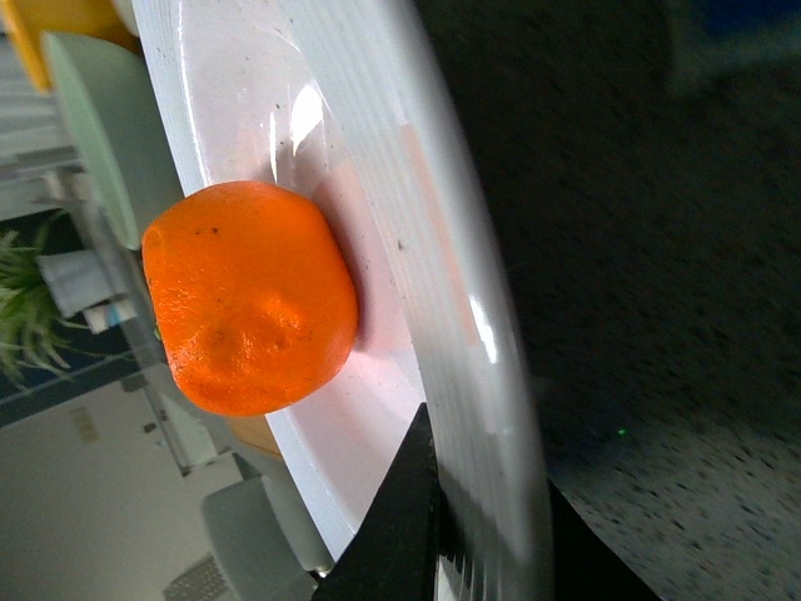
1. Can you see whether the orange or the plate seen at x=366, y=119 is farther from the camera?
The orange.
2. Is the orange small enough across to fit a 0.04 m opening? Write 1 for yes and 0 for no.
0
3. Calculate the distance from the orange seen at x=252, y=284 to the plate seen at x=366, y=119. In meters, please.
0.081 m.
